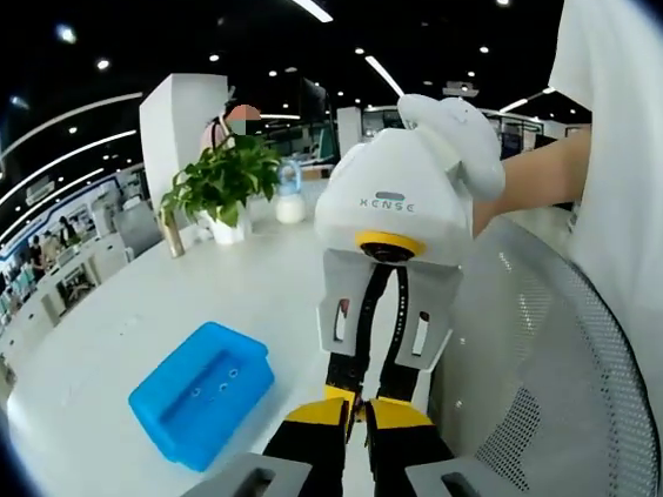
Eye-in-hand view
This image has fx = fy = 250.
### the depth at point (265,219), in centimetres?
Roughly 94.6 centimetres from the viewpoint.

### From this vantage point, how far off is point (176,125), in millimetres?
Looks like 2217 millimetres.

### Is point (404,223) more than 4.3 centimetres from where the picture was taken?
yes

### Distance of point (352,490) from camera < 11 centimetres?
no

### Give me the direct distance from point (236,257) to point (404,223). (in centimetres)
62.0 centimetres or so.

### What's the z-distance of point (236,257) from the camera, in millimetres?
Maybe 635 millimetres.

